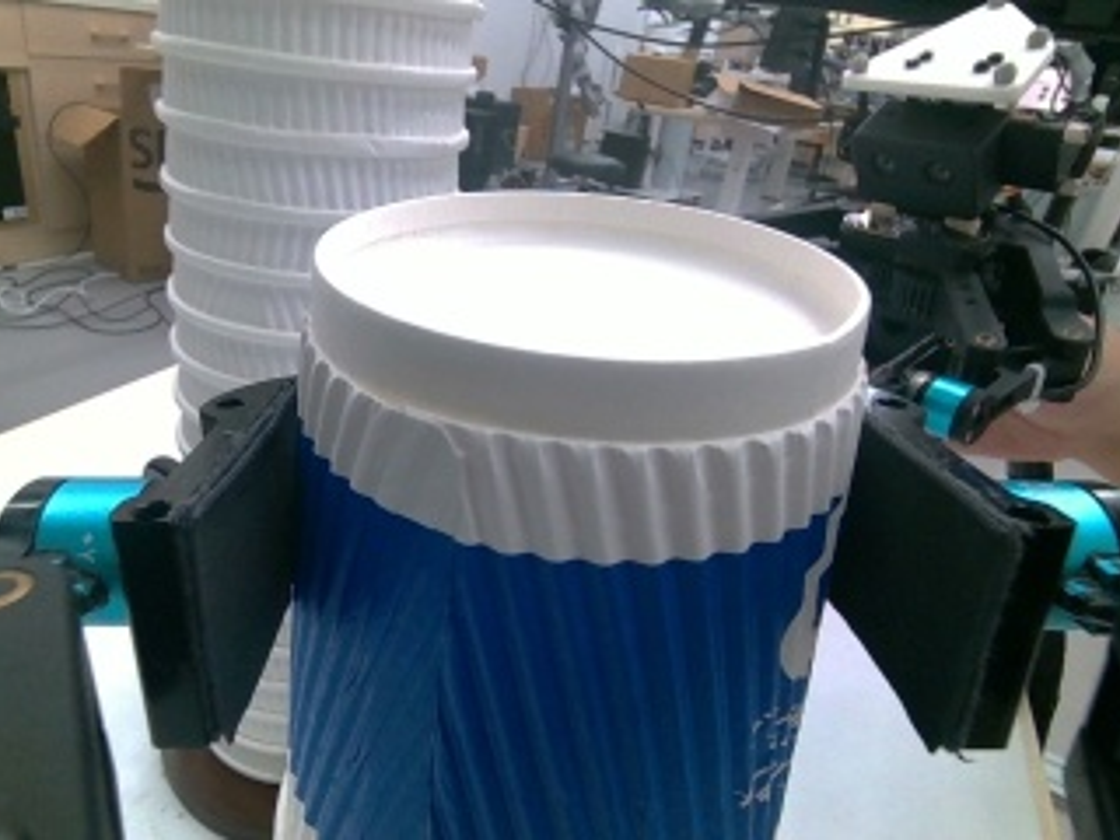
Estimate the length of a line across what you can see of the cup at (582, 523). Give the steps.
True span ≈ 5.5 cm
Edge pixels: (306, 510), (834, 535)
Span in the image = √((834 − 306)² + (535 − 510)²) = 529 px
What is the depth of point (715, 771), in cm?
7.6
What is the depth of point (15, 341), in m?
2.00
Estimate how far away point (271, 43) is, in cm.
15.5
